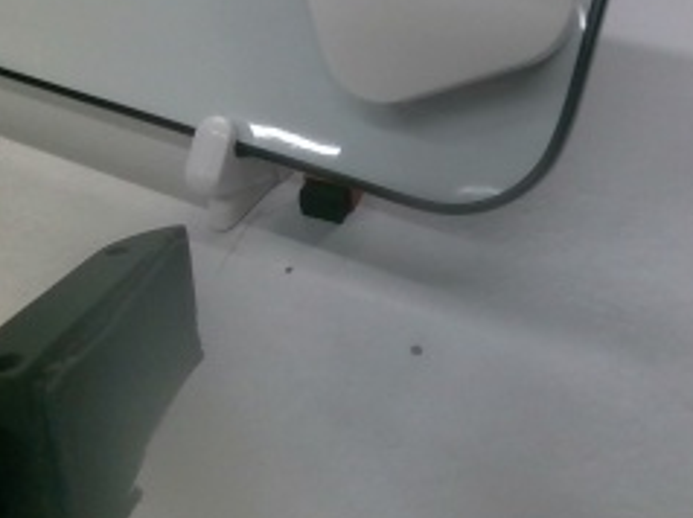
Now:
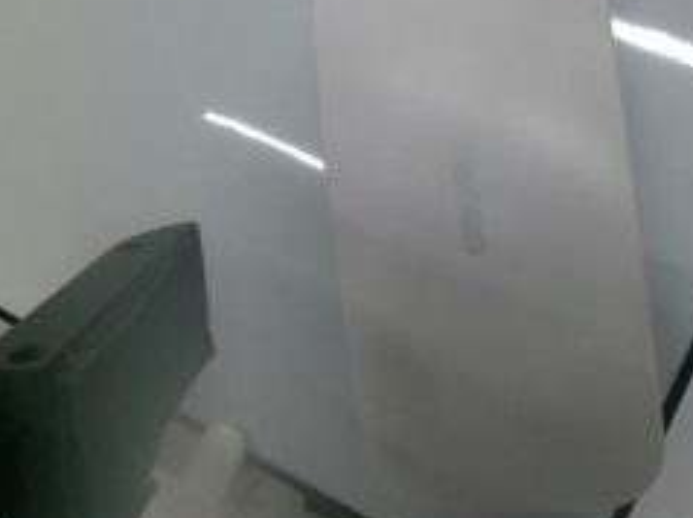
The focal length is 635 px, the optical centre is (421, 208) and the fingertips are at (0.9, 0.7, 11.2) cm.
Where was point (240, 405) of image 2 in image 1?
[226, 103]
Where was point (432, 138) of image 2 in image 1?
out of view
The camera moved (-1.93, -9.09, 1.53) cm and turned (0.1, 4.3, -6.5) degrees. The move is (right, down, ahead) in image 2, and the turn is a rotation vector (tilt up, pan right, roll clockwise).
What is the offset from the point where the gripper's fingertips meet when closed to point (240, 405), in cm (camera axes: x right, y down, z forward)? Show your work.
In image 1: (226, 103)
Lens distortion: small
Corrected for the turn = (226, 103) rotated by (-0.1, -4.3, 6.5) degrees = (186, 77)
Parallax in y = 77 - 405 = -328 px
Pixels from centre = 77 - 208 = -131 px
Depth = (focal length × move down - pixels from centre × move ahead) / parallax = (635 × (-9.09) - (-131) × 1.53) / (-328) = (-5772.15 - (-200.43)) / (-328) = -5571.72 / (-328) = 17.0 cm
Right of the camera = (x - centre x) × depth / focal length = (240 - 421) × 17.0 / 635 = -4.8 cm
Down from the camera = (y - centre y) × depth / focal length = (405 - 208) × 17.0 / 635 = 5.3 cm
Offset = (right, down, depth) - fingertips = (-4.8, 5.3, 17.0) - (0.9, 0.7, 11.2) = (-5.7, 4.6, 5.8) cm
Is that point where the fingertips would close? no
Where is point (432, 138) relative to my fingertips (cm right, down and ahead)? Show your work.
In image 1: out of view, so can't triangulate
Estimated depth ≈ 14.0 cm
Right of the camera = (x - centre x) × depth / focal length = (432 - 421) × 14.0 / 635 = 0.2 cm
Down from the camera = (y - centre y) × depth / focal length = (138 - 208) × 14.0 / 635 = -1.5 cm
Offset = (right, down, depth) - fingertips = (0.2, -1.5, 14.0) - (0.9, 0.7, 11.2) = (-0.7, -2.2, 2.8) cm
Is that point where the fingertips would close? no
